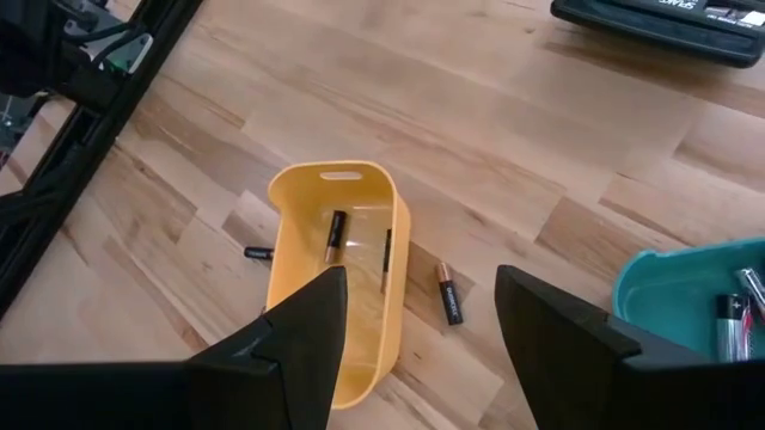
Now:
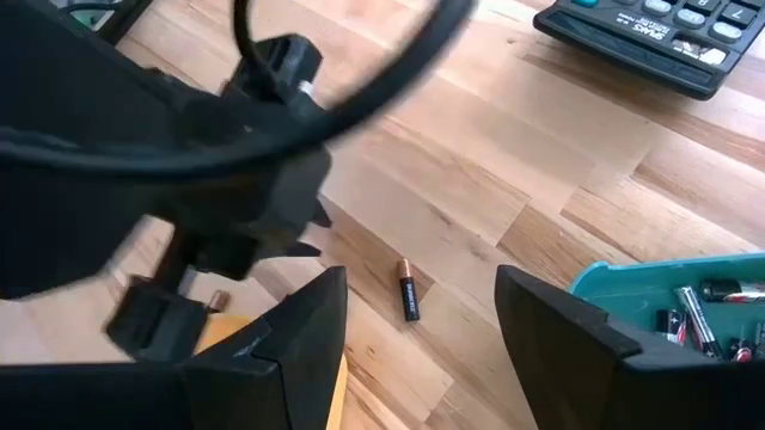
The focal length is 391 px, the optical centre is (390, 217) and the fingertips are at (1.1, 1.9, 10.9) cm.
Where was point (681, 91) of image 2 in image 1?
[720, 61]
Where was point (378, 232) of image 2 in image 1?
[413, 238]
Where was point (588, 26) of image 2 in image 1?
[609, 6]
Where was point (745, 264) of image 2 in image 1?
out of view
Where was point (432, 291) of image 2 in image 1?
[474, 293]
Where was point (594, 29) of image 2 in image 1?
[615, 7]
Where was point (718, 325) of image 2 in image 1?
out of view
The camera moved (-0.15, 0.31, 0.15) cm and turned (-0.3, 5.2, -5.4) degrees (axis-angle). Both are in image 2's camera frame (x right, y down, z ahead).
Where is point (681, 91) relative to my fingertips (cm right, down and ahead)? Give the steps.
In image 1: (720, 61)
Lens distortion: small
Without the rotation = (720, 61) rotated by (0.3, -5.2, 5.4) degrees = (676, 98)
Parallax in y = 98 - 91 = 7 px, too small to triangulate
Depth by eye: about 22.7 cm
Right of the camera: about 17.2 cm
Down from the camera: about -7.4 cm
From the fingertips = (right, down, depth) - fingertips = (17.2, -7.4, 22.7) - (1.1, 1.9, 10.9) = (16.1, -9.3, 11.8) cm
Between the fingers? no
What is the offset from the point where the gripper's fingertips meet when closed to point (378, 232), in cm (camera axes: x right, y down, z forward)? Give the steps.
In image 1: (413, 238)
Lens distortion: small
Without the rotation = (413, 238) rotated by (0.3, -5.2, 5.4) degrees = (376, 236)
Parallax in y = 236 - 232 = 4 px, too small to triangulate
Depth by eye: about 29.6 cm
Right of the camera = (x - centre x) * depth / focal length = (378 - 390) * 29.6 / 391 = -0.9 cm
Down from the camera = (y - centre y) * depth / focal length = (232 - 217) * 29.6 / 391 = 1.1 cm
From the fingertips = (right, down, depth) - fingertips = (-0.9, 1.1, 29.6) - (1.1, 1.9, 10.9) = (-2.0, -0.8, 18.7) cm
Between the fingers? no
